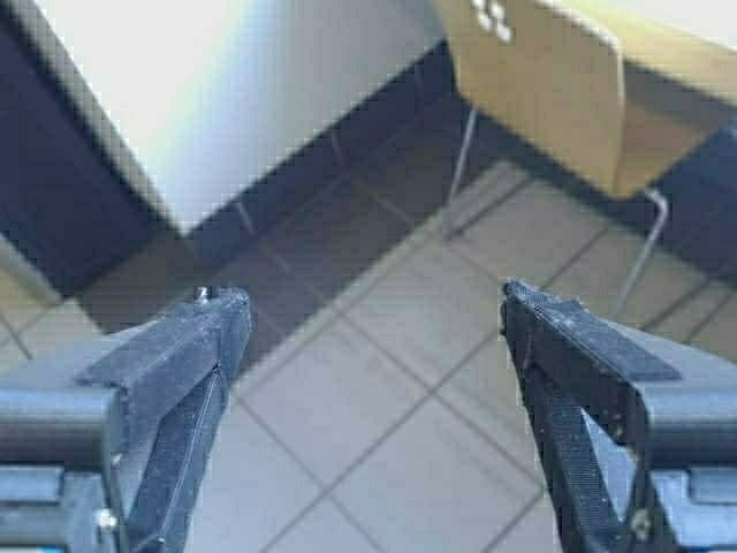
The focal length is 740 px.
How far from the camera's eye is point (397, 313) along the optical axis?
1.50m

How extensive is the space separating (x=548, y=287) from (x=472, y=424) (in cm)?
31.8

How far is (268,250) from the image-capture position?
5.366 ft

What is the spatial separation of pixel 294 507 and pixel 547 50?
896 mm

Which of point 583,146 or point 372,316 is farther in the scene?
point 372,316

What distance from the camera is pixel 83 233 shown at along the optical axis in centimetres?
160.5

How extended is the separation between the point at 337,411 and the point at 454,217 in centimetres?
48.4

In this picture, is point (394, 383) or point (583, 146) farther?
point (394, 383)

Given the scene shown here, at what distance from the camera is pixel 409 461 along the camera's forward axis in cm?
133.6

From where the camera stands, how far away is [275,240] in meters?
1.65

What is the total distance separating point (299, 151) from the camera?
1.58 m

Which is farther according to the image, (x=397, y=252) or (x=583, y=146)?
(x=397, y=252)

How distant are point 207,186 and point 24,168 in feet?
1.15

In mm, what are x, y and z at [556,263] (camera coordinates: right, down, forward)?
(310, 14, 1494)

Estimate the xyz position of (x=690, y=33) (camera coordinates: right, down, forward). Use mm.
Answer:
(340, -263, 872)

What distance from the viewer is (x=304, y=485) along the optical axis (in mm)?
1342

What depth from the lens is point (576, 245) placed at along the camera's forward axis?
4.953 feet

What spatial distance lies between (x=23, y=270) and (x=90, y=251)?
0.14 meters

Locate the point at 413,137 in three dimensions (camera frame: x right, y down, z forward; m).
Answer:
(0.026, -0.279, 1.739)

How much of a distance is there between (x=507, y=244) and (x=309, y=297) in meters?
0.43

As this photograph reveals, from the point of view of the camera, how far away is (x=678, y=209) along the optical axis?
4.956 ft
